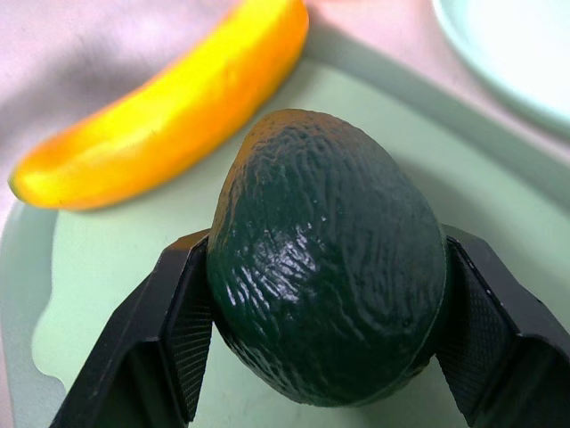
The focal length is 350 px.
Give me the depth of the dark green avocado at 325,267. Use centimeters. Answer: approx. 6.0 centimeters
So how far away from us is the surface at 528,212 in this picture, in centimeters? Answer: approx. 10.5 centimeters
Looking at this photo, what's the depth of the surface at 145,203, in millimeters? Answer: approx. 149 millimeters
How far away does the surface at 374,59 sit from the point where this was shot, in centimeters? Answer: approx. 14.9 centimeters
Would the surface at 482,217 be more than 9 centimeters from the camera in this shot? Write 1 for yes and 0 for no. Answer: 1
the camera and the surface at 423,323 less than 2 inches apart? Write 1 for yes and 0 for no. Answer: 0
